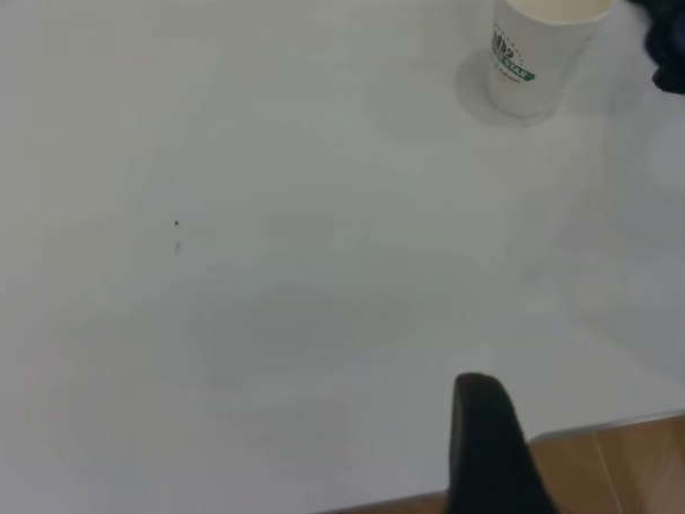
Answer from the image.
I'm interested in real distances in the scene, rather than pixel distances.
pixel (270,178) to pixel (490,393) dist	0.462 metres
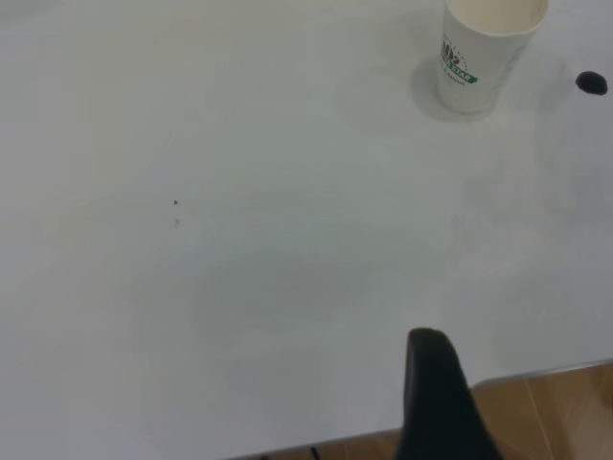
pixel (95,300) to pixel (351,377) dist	0.226 metres
